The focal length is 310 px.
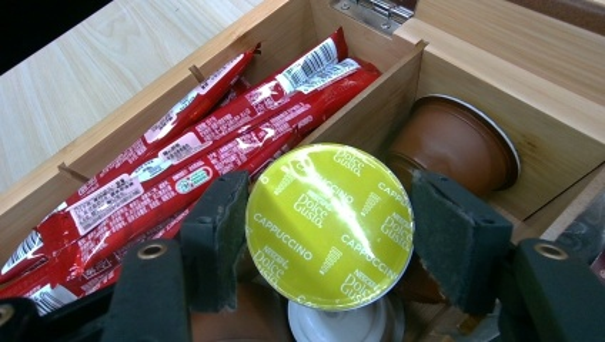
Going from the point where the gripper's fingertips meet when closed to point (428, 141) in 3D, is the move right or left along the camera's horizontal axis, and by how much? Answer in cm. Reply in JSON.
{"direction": "right", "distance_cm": 4.1}

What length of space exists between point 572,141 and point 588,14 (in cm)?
3.7

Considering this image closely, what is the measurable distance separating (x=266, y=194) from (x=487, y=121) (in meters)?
0.084

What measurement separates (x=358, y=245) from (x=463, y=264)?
0.025 meters

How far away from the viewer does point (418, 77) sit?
127 millimetres

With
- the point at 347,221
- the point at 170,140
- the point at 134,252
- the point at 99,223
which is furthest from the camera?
the point at 170,140

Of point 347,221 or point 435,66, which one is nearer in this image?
point 347,221

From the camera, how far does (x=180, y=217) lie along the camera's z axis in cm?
10.4

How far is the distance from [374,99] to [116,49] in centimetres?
28.4

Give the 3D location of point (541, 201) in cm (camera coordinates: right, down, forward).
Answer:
(8.8, 1.1, 11.2)

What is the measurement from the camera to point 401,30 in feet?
0.404

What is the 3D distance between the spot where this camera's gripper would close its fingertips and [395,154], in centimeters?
3.7

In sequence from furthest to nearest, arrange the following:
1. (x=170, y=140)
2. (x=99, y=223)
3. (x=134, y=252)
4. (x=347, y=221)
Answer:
(x=170, y=140)
(x=99, y=223)
(x=347, y=221)
(x=134, y=252)

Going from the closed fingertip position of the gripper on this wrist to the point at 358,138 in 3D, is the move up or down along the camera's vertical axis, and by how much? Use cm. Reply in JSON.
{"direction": "up", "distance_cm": 2.2}

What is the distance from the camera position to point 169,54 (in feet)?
0.893

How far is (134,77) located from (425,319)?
0.281m

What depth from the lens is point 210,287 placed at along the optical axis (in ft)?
0.221

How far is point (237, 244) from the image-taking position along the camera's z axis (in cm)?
8.0

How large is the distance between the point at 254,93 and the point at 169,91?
39 mm

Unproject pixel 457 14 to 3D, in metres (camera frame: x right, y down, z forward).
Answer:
(0.058, -0.058, 0.113)

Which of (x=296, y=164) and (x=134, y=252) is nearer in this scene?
(x=134, y=252)

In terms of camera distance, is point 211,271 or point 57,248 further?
point 57,248

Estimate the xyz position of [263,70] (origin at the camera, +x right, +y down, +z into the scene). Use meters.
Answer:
(-0.020, -0.053, 0.162)

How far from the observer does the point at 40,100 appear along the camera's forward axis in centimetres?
28.2

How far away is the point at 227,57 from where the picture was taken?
14.5cm

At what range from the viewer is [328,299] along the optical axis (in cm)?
7.9

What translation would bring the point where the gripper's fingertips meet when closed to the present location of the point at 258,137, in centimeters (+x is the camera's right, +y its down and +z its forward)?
(-2.5, -2.1, 0.7)
